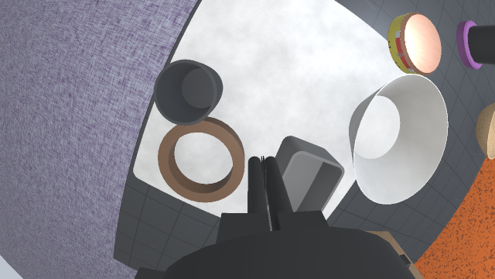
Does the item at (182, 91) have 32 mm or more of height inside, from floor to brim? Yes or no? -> Yes
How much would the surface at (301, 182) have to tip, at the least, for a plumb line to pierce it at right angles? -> 0 deg
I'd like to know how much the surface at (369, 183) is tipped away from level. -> 67 deg
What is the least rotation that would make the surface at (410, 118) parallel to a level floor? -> 66 deg
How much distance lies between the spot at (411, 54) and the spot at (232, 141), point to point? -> 241 mm
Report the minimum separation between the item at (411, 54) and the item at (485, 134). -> 200 mm
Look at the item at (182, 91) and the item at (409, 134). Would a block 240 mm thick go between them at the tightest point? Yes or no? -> No
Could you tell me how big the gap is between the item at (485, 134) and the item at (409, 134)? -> 201 mm
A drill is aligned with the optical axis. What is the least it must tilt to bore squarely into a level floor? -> 17 deg
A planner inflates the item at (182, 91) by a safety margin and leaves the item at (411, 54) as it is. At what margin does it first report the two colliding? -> 217 mm
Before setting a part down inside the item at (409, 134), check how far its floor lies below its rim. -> 69 mm
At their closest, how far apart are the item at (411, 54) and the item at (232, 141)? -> 227 mm
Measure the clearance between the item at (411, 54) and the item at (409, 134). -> 29 mm
